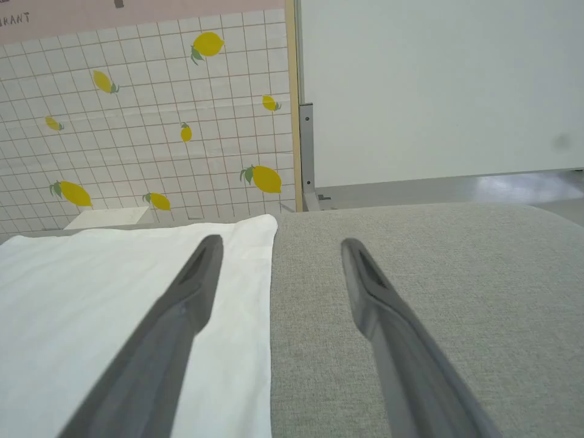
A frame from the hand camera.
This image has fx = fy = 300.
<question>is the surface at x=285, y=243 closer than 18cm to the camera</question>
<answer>No</answer>
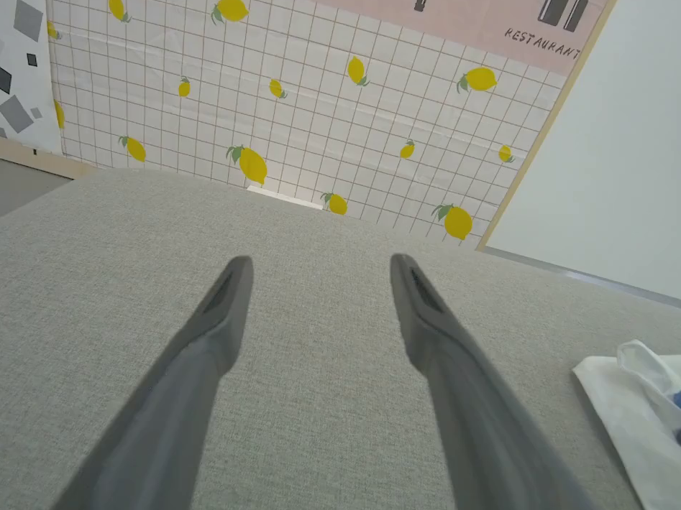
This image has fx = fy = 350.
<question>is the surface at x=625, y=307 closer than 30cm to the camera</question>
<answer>No</answer>
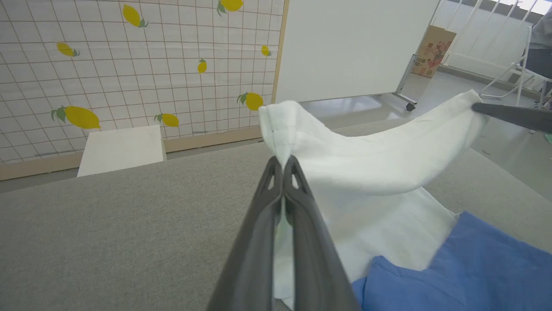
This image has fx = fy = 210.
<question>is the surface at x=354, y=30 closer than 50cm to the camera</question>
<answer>No</answer>
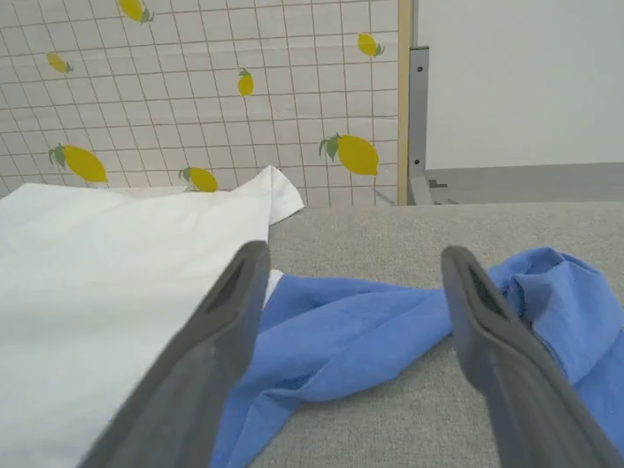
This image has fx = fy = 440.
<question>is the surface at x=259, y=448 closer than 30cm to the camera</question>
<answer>Yes</answer>
